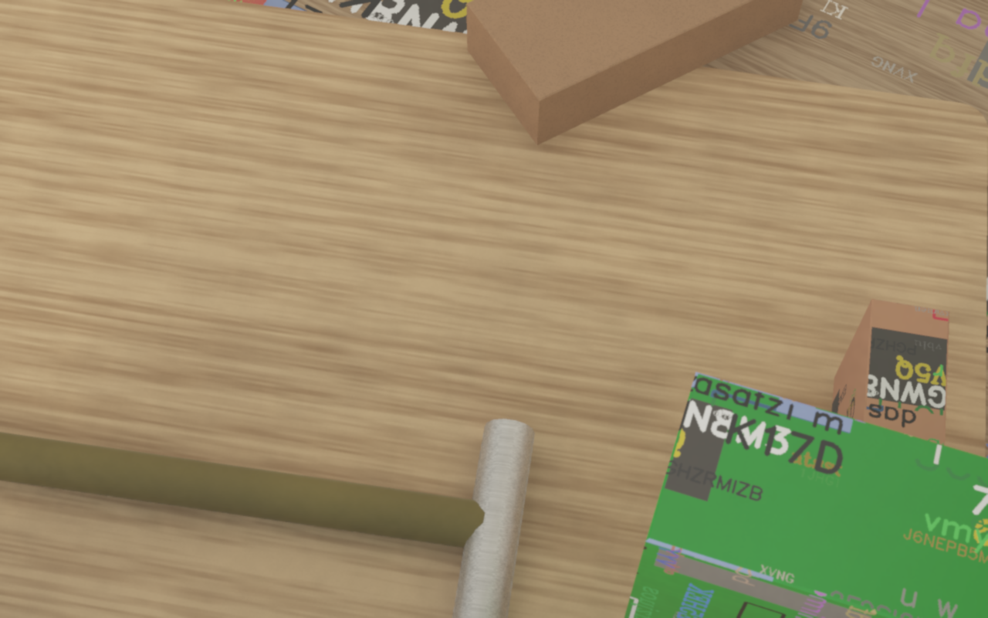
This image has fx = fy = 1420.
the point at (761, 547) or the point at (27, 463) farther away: the point at (27, 463)
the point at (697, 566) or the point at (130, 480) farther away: the point at (130, 480)
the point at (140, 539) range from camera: 73.6cm
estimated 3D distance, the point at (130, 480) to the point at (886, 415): 37.8cm
